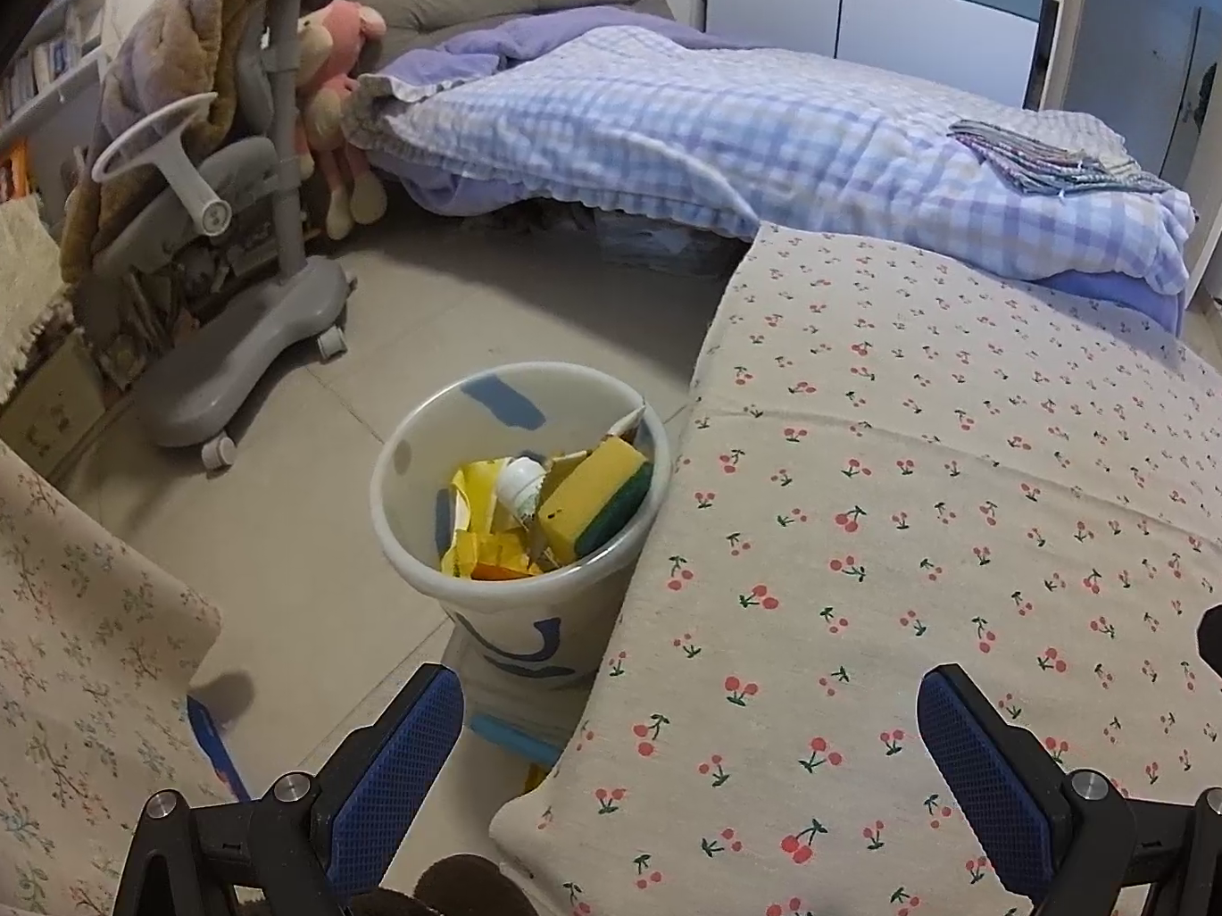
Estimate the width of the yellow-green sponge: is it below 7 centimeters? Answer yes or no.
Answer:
Yes.
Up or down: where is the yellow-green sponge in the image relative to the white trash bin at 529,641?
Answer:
Up.
